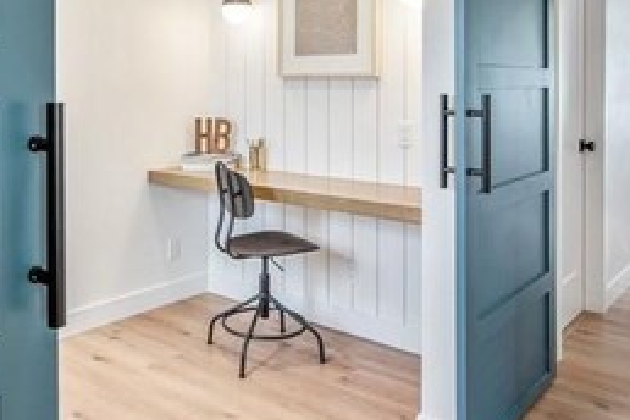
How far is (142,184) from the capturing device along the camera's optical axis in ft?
12.5

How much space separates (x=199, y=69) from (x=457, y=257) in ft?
7.77

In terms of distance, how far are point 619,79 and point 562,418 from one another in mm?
2230

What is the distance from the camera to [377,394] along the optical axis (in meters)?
3.03

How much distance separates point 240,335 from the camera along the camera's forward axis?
3.56m

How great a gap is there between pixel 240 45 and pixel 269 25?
0.25 m

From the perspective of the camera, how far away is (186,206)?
4.07 meters

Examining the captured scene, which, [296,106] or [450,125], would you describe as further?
[296,106]

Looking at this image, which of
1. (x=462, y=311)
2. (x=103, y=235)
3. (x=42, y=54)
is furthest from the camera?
(x=103, y=235)

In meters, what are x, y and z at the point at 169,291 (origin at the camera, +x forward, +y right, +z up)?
(4.03, -0.89, -0.47)

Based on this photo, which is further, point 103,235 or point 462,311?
point 103,235

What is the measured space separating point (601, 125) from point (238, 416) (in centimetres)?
255

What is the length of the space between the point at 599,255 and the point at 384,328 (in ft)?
4.49

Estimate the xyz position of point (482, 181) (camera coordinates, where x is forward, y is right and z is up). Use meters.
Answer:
(2.28, 0.54, 0.11)

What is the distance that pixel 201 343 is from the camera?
3.46 m

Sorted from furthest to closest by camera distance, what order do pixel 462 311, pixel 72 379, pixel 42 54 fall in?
pixel 72 379
pixel 462 311
pixel 42 54

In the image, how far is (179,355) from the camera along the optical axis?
3.29m

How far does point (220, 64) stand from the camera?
4.05 meters

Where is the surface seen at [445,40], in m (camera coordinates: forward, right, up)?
(2.27, 0.44, 0.59)

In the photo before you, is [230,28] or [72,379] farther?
[230,28]

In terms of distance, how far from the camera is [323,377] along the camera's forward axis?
3.17 metres

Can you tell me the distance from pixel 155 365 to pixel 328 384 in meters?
0.81

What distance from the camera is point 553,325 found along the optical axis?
122 inches
